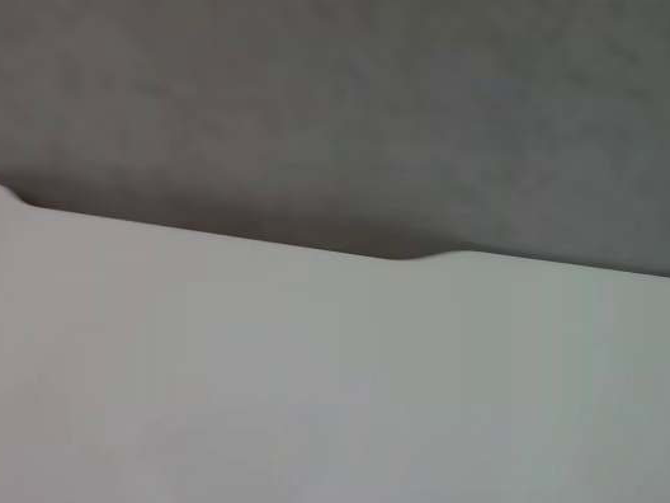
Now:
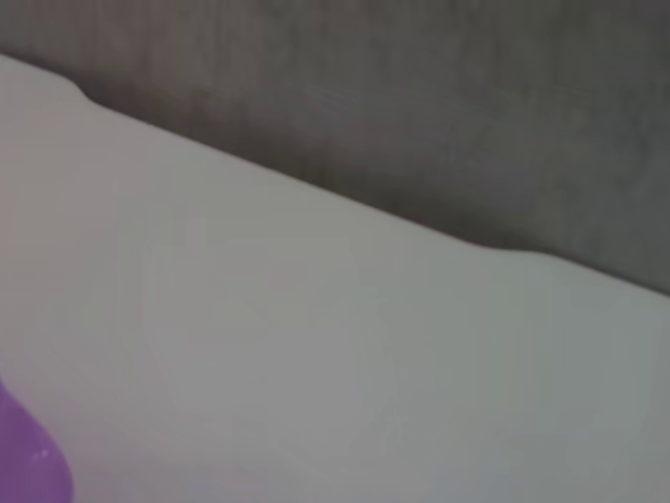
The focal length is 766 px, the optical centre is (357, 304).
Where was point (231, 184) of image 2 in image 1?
[165, 259]
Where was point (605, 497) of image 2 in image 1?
[526, 501]
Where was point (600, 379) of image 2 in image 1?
[519, 377]
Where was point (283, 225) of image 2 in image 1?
[218, 292]
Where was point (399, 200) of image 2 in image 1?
[321, 229]
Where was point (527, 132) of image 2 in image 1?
[413, 153]
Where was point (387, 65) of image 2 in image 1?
[273, 119]
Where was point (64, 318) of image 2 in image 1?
[38, 453]
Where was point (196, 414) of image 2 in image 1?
out of view
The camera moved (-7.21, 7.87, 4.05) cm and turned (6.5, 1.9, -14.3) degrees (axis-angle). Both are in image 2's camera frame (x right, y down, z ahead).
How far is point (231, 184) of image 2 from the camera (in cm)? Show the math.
Match in image 1: (165, 259)
Lens distortion: small
Corrected for the turn = (165, 259) rotated by (-6.5, -1.9, 14.3) degrees = (145, 296)
Disparity in y = 296 - 184 = 112 px
Pixels from centre = 296 - 304 = -8 px
Depth = (focal length · move down - pixels from centre · move ahead) / disparity = (766 · 7.87 - (-8) · 4.05) / 112 = (6028.42 - (-32.4)) / 112 = 6060.82 / 112 = 54.1 cm
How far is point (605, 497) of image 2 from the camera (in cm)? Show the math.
Match in image 1: (526, 501)
Lens distortion: small
Corrected for the turn = (526, 501) rotated by (-6.5, -1.9, 14.3) degrees = (439, 629)
Disparity in x = 439 - 605 = -166 px
Pixels from centre = 439 - 357 = 82 px
Depth = (focal length · move right - pixels from centre · move ahead) / disparity = (766 · (-7.21) - 82 · 4.05) / (-166) = (-5522.86 - 332.1) / (-166) = -5854.96 / (-166) = 35.3 cm
